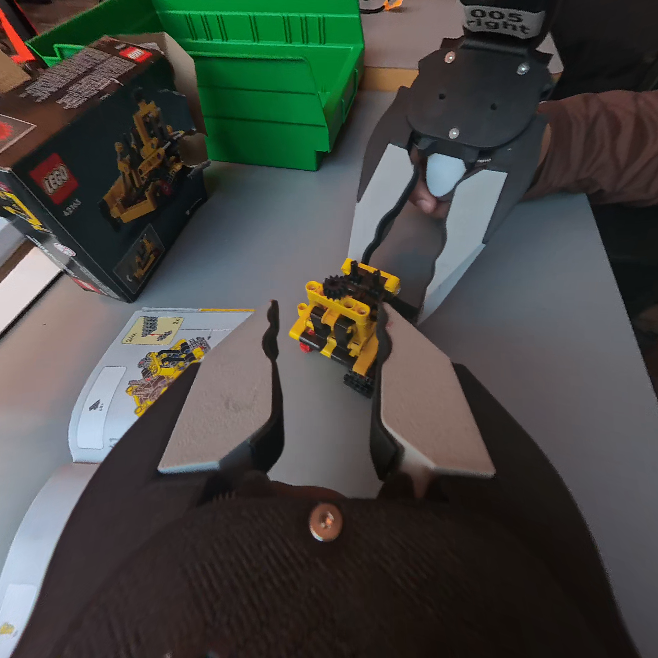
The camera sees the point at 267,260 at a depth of 10.1 in.
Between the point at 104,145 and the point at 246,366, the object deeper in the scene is the point at 104,145.
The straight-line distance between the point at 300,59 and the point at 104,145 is 6.4 in.
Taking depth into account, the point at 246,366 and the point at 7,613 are 7.4 in apart.
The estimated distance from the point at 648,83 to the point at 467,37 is 24.7 in.
